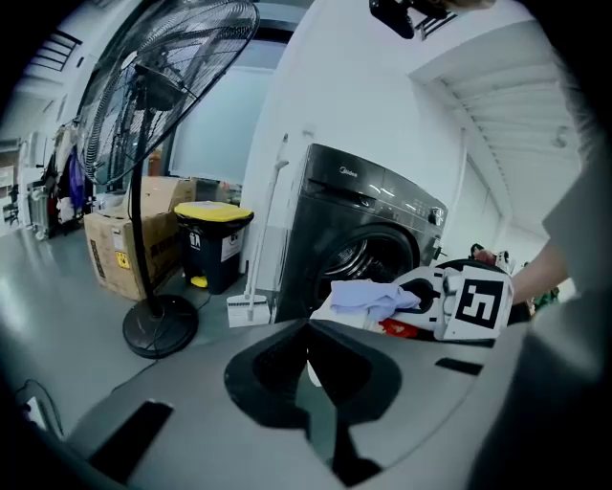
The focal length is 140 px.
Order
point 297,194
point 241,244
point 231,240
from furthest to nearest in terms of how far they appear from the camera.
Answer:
point 241,244 > point 231,240 > point 297,194

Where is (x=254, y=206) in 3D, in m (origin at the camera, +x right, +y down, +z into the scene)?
(-0.353, -0.296, 1.002)

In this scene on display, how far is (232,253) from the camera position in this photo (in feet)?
2.985

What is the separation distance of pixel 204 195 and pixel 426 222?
5.861ft

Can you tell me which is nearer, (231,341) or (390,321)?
(231,341)

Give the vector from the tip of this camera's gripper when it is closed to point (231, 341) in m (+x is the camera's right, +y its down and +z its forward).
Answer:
(-0.049, 0.000, -0.041)

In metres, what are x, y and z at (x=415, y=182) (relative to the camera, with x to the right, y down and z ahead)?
(1.100, -0.636, 1.145)

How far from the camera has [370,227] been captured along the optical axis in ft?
1.277

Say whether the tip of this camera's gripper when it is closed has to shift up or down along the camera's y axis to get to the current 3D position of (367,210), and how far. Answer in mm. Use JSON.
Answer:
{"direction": "up", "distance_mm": 152}

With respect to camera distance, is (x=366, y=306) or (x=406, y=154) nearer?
(x=366, y=306)

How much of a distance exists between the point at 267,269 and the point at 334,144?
1.051m

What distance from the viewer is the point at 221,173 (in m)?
1.182

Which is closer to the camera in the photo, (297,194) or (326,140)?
(297,194)

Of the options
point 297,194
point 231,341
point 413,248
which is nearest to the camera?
point 231,341

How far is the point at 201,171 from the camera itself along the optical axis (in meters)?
1.138

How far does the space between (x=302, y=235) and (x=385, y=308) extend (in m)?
0.252

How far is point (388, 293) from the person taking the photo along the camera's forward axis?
198 mm

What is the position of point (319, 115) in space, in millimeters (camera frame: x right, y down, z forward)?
(121, -977, 851)

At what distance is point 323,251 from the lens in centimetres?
39.6

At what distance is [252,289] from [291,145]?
0.973m

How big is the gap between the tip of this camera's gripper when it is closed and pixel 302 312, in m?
0.405

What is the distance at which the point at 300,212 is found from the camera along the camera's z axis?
0.352 m

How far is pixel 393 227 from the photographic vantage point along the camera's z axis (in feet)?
1.308

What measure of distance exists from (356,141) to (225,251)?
124.0cm

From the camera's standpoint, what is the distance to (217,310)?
2.471 ft

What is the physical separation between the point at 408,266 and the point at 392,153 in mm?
1101

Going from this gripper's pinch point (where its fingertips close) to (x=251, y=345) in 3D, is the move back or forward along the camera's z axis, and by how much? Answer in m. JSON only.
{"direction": "back", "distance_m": 0.043}
